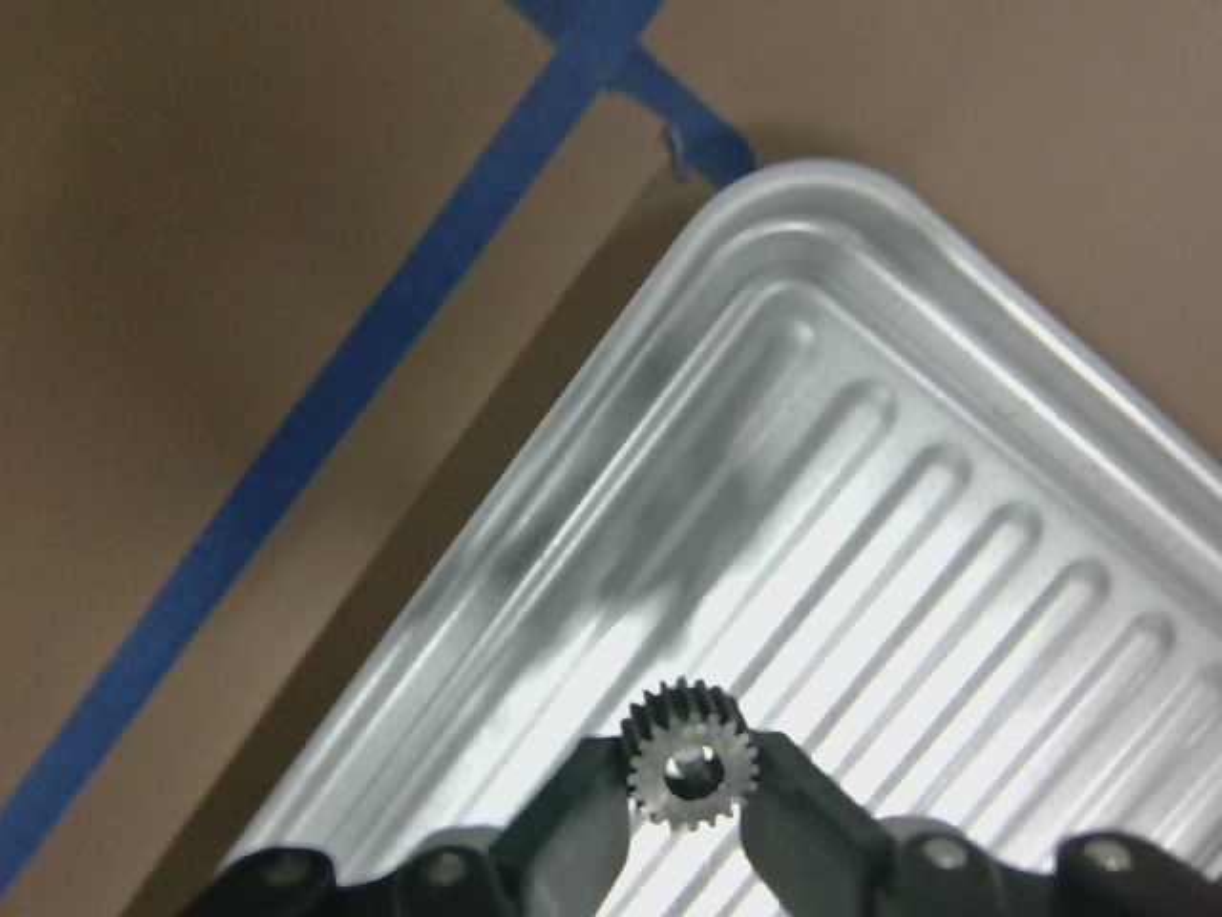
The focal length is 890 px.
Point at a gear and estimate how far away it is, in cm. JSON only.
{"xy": [690, 749], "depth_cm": 13.6}
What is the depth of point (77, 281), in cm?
15.3
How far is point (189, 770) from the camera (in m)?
0.17
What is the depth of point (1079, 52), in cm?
16.3
